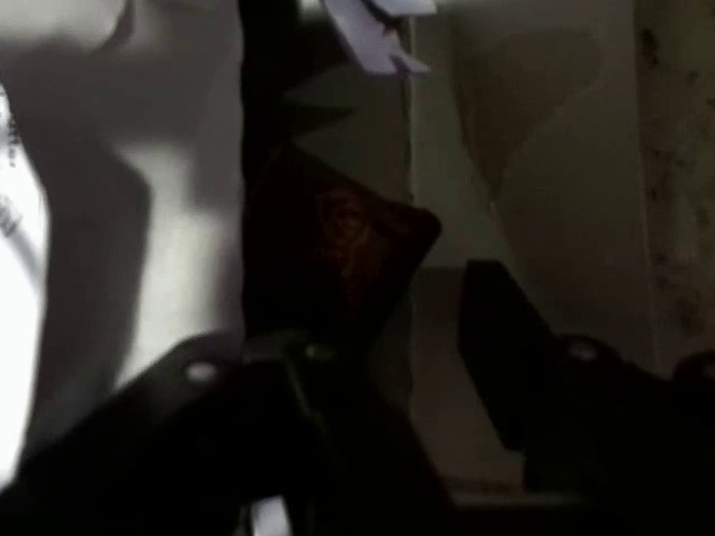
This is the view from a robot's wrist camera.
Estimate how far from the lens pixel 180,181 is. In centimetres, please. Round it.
Pixel 180,181 sits about 15 cm away.

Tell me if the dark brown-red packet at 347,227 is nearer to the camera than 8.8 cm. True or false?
false

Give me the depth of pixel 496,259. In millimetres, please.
Roughly 182 mm from the viewpoint.

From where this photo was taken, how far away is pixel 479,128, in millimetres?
Depth: 181 mm.

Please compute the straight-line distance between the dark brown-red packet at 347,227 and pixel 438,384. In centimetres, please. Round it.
They're about 4 cm apart.

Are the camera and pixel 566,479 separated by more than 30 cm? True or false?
false

